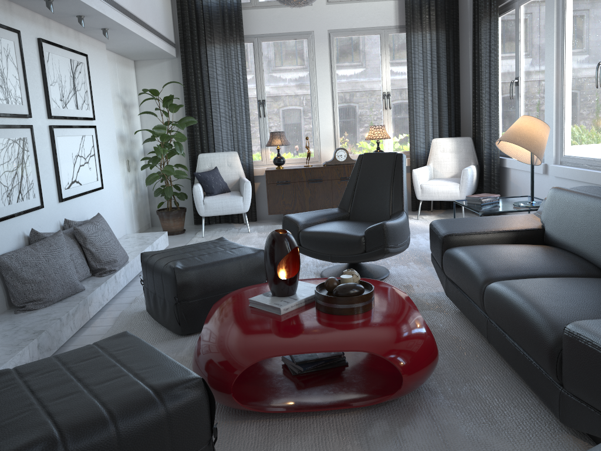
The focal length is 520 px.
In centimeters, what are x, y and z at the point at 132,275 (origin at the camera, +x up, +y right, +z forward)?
(-52, -123, 382)

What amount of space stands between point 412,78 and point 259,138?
1.84 m

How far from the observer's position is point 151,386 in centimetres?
140

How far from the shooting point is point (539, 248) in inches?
104

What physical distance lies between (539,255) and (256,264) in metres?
1.46

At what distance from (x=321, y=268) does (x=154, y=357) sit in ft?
7.53

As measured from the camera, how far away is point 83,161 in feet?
13.0

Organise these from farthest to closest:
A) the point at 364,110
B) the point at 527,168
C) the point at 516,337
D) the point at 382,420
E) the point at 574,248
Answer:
the point at 364,110, the point at 527,168, the point at 574,248, the point at 516,337, the point at 382,420

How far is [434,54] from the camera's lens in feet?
18.7

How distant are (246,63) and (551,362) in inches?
193

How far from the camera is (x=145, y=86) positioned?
5853 millimetres

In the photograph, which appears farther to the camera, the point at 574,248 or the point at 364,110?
the point at 364,110

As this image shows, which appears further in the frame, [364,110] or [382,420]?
[364,110]

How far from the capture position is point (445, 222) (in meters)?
3.07

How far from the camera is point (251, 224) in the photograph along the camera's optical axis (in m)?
5.81

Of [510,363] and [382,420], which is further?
[510,363]

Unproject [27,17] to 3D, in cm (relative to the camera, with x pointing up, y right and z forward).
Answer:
(118, -173, 329)

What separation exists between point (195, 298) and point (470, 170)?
3.43m

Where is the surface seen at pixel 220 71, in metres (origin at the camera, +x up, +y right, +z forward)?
(1.45, -0.87, 5.70)

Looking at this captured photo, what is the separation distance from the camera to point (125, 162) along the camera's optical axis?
17.4ft

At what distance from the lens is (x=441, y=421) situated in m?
1.78

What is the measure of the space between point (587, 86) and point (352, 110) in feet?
8.64

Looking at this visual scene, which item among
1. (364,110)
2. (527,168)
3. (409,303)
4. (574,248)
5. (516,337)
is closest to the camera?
(516,337)
